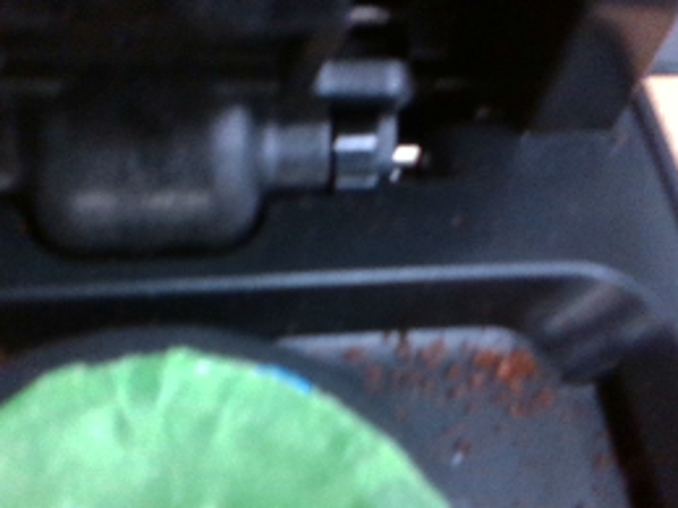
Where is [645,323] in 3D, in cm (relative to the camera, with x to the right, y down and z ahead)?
(3.1, 0.7, 8.3)

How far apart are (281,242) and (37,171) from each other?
2.4cm

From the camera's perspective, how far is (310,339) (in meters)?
0.086

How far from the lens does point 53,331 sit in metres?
0.079

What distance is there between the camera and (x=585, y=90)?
8.7 centimetres

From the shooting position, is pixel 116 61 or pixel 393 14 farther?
pixel 393 14

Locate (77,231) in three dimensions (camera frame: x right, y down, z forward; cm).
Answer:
(-2.5, -0.2, 7.7)

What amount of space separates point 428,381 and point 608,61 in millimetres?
38

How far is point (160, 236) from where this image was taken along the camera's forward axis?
7.8 centimetres

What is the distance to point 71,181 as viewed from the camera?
0.249 ft

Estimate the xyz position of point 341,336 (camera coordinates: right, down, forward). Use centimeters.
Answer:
(0.0, 0.9, 8.6)

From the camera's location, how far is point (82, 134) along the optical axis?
0.075 metres

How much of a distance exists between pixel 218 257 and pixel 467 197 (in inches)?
1.09

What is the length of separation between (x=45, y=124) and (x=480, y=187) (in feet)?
0.147

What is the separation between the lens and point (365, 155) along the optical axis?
0.279 ft

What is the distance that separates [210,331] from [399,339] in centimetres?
2.1

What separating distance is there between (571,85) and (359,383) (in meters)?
0.039

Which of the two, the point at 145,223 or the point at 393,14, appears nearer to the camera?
the point at 145,223

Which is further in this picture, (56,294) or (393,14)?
(393,14)

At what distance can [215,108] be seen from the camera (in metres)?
0.077

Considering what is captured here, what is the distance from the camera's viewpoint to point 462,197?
87 mm
